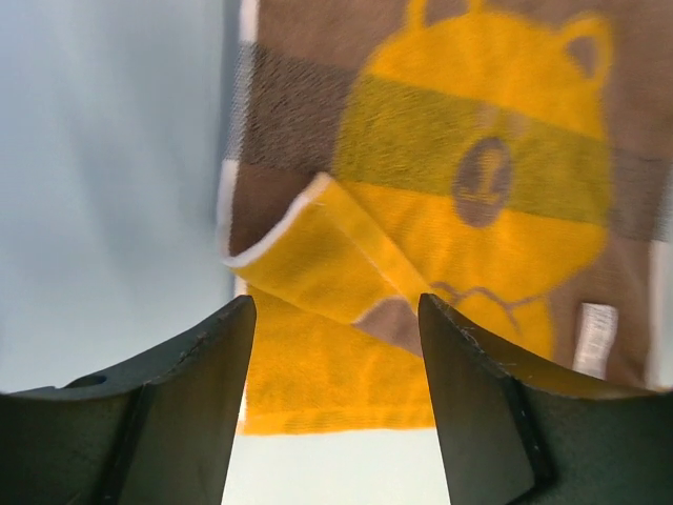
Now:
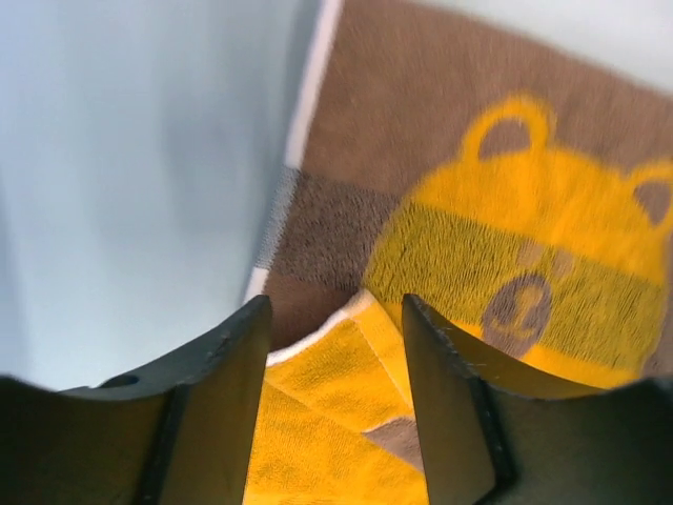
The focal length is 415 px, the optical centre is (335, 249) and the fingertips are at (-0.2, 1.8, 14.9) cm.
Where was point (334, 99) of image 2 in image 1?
out of view
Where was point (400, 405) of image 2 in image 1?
[384, 286]
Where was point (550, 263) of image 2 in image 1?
[505, 125]
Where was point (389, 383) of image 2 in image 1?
[367, 264]
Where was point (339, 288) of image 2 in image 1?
[311, 172]
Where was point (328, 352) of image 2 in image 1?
[300, 241]
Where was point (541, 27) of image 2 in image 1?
out of view
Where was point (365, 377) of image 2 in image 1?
[342, 261]
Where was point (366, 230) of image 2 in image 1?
[329, 107]
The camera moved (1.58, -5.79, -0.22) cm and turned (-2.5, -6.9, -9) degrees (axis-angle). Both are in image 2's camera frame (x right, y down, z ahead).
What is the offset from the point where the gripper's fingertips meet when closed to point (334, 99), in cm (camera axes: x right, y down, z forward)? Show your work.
Same point in image 1: out of view, so can't triangulate
Depth: about 15.9 cm
Right of the camera = (x - centre x) * depth / focal length = (334 - 335) * 15.9 / 415 = 0.0 cm
Down from the camera = (y - centre y) * depth / focal length = (99 - 249) * 15.9 / 415 = -5.7 cm
Offset = (right, down, depth) - fingertips = (0.0, -5.7, 15.9) - (-0.2, 1.8, 14.9) = (0.2, -7.5, 1.0) cm
Would the fingertips close on that exact spot? no
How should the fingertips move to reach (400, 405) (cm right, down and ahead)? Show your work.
Same point in image 1: (384, 286)
Lens distortion: small
Corrected for the turn = (384, 286) rotated by (2.5, 6.9, 9) degrees = (430, 280)
Parallax in y = 280 - 405 = -125 px
Pixels from centre = 280 - 249 = 31 px
Depth = (focal length * move down - pixels from centre * move ahead) / parallax = (415 * (-5.79) - 31 * (-0.22)) / (-125) = (-2402.85 - (-6.82)) / (-125) = -2396.03 / (-125) = 19.2 cm
Right of the camera = (x - centre x) * depth / focal length = (400 - 335) * 19.2 / 415 = 3.0 cm
Down from the camera = (y - centre y) * depth / focal length = (405 - 249) * 19.2 / 415 = 7.2 cm
Offset = (right, down, depth) - fingertips = (3.0, 7.2, 19.2) - (-0.2, 1.8, 14.9) = (3.2, 5.4, 4.3) cm
Would the fingertips close on that exact spot? no
